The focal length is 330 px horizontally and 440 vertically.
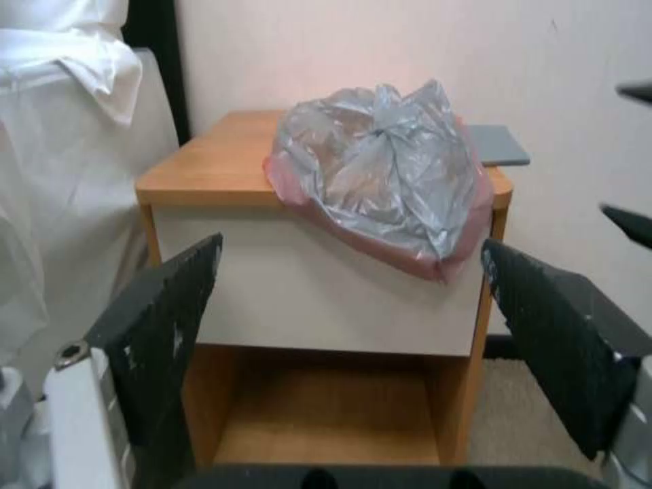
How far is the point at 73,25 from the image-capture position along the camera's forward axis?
1.338 ft

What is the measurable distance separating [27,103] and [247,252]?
0.235m

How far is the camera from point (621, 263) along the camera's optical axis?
2.177 ft

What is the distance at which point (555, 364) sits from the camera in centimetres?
8.3

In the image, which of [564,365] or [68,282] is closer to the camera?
[564,365]

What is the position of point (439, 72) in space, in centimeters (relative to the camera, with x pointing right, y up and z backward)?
(20.3, 22.5, -58.1)

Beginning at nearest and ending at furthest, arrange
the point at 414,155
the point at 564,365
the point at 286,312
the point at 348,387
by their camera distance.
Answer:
the point at 564,365
the point at 414,155
the point at 286,312
the point at 348,387

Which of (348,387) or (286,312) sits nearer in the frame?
(286,312)

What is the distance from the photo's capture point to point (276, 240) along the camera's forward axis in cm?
35.3

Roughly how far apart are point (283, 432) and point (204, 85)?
50.2 cm

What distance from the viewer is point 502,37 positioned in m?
0.552

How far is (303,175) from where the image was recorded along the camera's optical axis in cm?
30.3

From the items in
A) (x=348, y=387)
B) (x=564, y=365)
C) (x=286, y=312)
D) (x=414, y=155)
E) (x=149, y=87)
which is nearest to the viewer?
(x=564, y=365)

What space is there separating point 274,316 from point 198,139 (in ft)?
0.762

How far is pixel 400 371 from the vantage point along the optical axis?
0.658 metres

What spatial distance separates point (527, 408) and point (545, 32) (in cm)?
54.1

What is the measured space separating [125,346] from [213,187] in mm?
265

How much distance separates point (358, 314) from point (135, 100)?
14.08 inches

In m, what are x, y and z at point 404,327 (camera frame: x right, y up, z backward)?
(0.092, -0.074, -0.379)

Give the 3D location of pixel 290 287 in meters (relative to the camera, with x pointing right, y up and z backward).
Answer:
(-0.039, -0.039, -0.373)

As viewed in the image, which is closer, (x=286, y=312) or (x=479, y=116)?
(x=286, y=312)

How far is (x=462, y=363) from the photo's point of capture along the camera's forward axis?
416mm

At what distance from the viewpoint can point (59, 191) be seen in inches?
12.98
